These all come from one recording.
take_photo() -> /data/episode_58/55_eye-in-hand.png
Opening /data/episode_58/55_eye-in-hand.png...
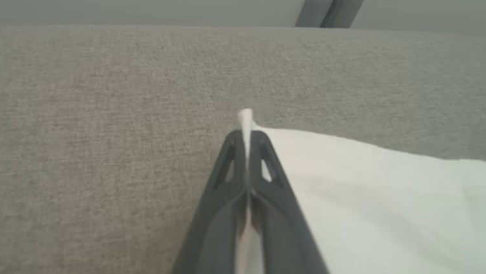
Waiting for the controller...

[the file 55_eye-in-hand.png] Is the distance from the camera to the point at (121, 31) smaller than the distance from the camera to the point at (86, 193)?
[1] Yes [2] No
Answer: 2
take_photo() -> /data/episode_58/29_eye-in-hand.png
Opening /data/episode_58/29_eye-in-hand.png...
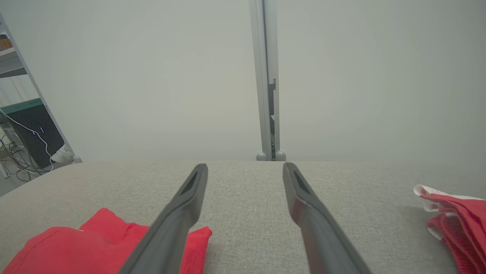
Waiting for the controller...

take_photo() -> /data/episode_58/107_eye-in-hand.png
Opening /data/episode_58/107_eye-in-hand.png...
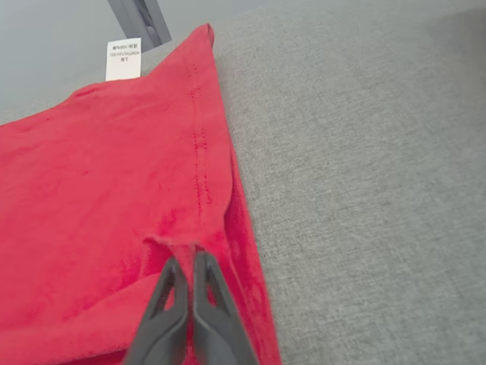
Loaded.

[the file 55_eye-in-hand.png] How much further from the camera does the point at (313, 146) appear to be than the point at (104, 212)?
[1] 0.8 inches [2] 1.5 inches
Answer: 2
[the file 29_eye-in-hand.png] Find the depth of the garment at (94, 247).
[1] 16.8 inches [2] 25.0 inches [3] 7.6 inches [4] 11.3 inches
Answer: 3
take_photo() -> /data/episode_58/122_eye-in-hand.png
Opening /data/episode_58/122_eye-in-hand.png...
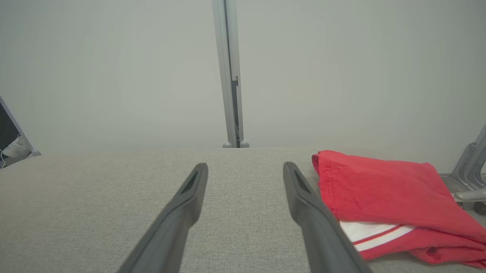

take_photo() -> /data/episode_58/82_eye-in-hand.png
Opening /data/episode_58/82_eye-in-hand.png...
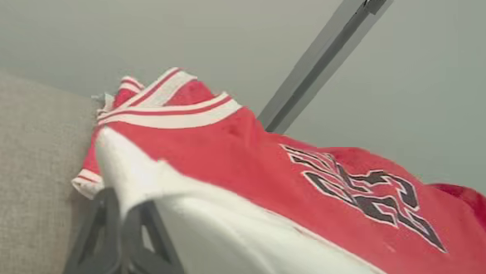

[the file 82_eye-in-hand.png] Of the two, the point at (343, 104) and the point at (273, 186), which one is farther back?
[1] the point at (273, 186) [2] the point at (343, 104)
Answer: 2
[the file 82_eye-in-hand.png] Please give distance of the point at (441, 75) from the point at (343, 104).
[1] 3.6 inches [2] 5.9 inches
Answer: 2
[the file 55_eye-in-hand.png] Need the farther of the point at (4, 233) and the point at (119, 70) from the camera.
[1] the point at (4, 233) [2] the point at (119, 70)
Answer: 2
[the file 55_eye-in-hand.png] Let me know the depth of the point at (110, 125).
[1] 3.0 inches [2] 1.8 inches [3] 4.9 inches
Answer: 3
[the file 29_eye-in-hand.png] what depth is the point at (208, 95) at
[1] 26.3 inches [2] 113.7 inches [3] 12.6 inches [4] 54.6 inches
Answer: 1
